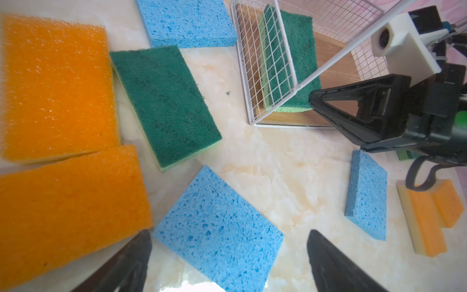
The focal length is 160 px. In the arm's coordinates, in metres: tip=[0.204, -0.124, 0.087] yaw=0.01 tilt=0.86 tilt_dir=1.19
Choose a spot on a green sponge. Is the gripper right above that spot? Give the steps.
Green sponge: pixel (153, 71)
Going straight down, the gripper lands at: (196, 226)
Offset right in the picture ≈ -0.054 m
Offset up in the picture ≈ 0.141 m
Picture right, in the arm's axes = (cos(yaw), sin(yaw)) = (cos(0.01), sin(0.01)) = (1.000, 0.010)
Picture up, in the arm's axes = (-sin(yaw), cos(yaw)) = (-0.010, 1.000)
Move = offset right · picture right + offset up · picture up = -0.054 · (1.000, 0.010) + 0.141 · (-0.010, 1.000) = (-0.055, 0.140) m
Target = tip + move = (0.204, -0.124) + (-0.055, 0.140) = (0.149, 0.016) m
Length of the move = √((-0.055)² + 0.140²) = 0.150 m
Lined up (within 0.02 m)? 0.150 ≥ 0.02, so no
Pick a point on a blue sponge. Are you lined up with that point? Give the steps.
Blue sponge: pixel (213, 229)
Going straight down, the gripper lands at: (196, 226)
Offset right in the picture ≈ 0.017 m
Offset up in the picture ≈ -0.004 m
Picture right, in the arm's axes = (cos(yaw), sin(yaw)) = (cos(0.01), sin(0.01)) = (1.000, 0.010)
Picture up, in the arm's axes = (-sin(yaw), cos(yaw)) = (-0.010, 1.000)
Move = offset right · picture right + offset up · picture up = 0.017 · (1.000, 0.010) + (-0.004) · (-0.010, 1.000) = (0.017, -0.004) m
Target = tip + move = (0.204, -0.124) + (0.017, -0.004) = (0.221, -0.128) m
Length of the move = √(0.017² + (-0.004)²) = 0.017 m
Lined up (within 0.02 m)? 0.017 < 0.02, so yes
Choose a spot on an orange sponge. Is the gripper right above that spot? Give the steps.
Orange sponge: pixel (75, 205)
Going straight down, the gripper lands at: (196, 226)
Offset right in the picture ≈ -0.091 m
Offset up in the picture ≈ 0.019 m
Picture right, in the arm's axes = (cos(yaw), sin(yaw)) = (cos(0.01), sin(0.01)) = (1.000, 0.010)
Picture up, in the arm's axes = (-sin(yaw), cos(yaw)) = (-0.010, 1.000)
Move = offset right · picture right + offset up · picture up = -0.091 · (1.000, 0.010) + 0.019 · (-0.010, 1.000) = (-0.091, 0.018) m
Target = tip + move = (0.204, -0.124) + (-0.091, 0.018) = (0.113, -0.106) m
Length of the move = √((-0.091)² + 0.018²) = 0.093 m
Lined up (within 0.02 m)? 0.093 ≥ 0.02, so no
